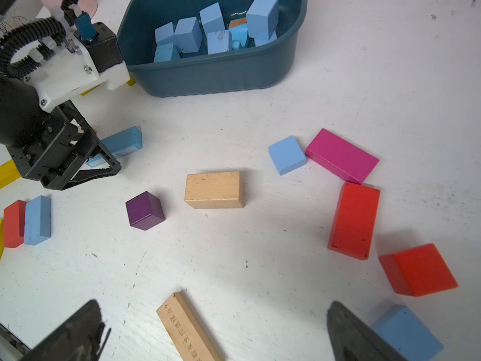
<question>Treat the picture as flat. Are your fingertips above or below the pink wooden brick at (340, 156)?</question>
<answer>below</answer>
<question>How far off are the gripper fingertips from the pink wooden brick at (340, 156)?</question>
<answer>7 inches</answer>
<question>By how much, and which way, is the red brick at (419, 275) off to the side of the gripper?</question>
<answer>6 inches right</answer>
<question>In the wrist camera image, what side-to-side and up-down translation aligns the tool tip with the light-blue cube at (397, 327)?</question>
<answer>5 inches right, then 3 inches down</answer>
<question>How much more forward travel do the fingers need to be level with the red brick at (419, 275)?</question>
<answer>2 inches</answer>
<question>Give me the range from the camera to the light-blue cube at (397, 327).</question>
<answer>6 inches</answer>
